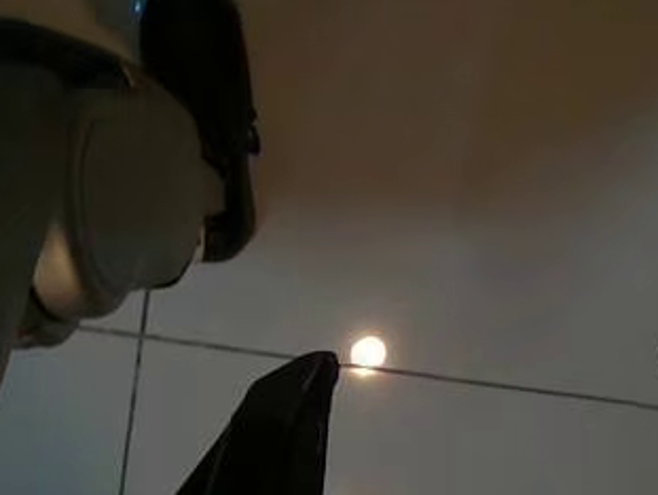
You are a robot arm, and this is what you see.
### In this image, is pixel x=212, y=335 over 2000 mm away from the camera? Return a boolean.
false

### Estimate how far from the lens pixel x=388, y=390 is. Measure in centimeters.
about 67.6 cm

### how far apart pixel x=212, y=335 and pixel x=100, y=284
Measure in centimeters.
about 37.8 cm

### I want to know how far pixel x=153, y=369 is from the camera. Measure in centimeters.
about 65.7 cm

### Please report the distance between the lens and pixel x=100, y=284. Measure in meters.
about 0.263 m

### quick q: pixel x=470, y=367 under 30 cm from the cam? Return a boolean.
false

